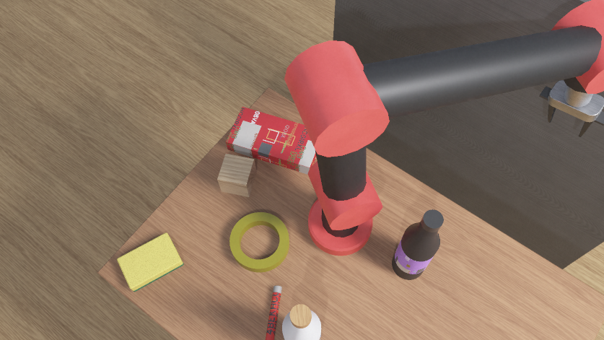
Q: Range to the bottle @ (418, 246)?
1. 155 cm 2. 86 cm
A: 2
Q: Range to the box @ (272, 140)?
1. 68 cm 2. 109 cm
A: 2
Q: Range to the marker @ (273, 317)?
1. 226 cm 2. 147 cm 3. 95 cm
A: 3
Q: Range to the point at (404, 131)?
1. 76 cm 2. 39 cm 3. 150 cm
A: 3
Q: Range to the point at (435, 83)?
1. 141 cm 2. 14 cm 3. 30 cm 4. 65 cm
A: 4
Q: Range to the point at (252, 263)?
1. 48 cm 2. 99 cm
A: 2
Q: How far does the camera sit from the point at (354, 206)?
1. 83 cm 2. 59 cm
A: 1
